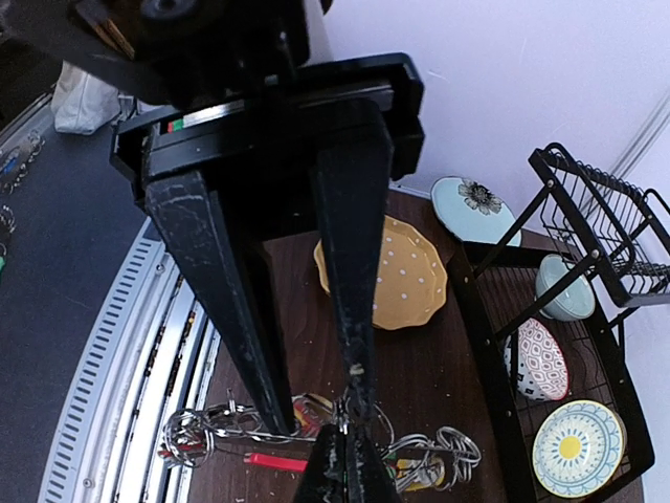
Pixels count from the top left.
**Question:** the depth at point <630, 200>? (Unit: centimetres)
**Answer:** 46.4 cm.

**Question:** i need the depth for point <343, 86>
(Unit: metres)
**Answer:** 0.093 m.

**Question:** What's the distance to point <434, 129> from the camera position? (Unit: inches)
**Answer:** 24.3 in.

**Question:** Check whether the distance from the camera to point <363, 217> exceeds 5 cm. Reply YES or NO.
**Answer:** YES.

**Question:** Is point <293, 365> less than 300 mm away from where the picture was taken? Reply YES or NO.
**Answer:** NO.

